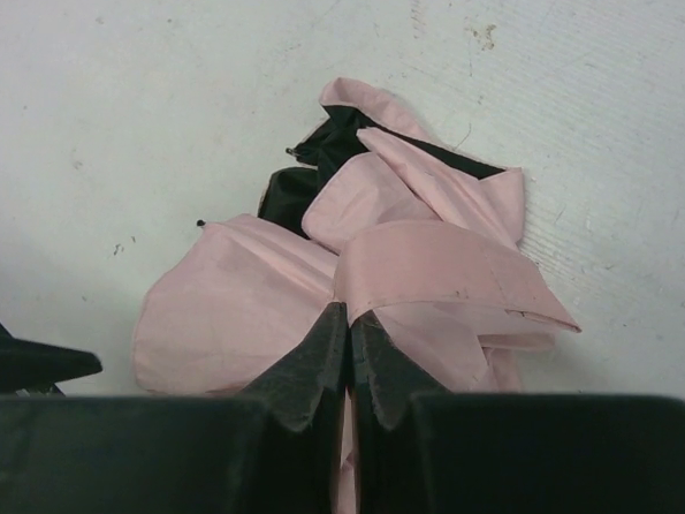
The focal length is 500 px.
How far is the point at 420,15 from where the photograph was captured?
30.2 cm

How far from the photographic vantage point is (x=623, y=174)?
24.8cm

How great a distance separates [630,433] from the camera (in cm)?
3.1

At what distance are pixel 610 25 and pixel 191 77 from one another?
0.271 metres

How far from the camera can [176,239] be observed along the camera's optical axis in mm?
345

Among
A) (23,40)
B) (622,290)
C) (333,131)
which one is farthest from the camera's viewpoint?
(23,40)

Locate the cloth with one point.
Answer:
(220,325)

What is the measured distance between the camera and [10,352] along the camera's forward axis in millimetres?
208

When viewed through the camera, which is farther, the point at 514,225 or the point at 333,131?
the point at 333,131

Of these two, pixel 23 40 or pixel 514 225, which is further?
pixel 23 40

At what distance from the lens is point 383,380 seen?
0.087 meters

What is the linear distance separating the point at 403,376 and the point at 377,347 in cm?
1.6

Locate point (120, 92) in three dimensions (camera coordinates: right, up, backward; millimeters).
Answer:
(-170, 125, -384)

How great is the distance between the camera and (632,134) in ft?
0.819

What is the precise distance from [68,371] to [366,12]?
26.5cm

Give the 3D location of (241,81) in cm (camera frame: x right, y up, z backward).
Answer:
(-6.9, 12.1, -34.4)

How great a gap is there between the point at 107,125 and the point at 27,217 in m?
0.101

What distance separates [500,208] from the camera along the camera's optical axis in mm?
259
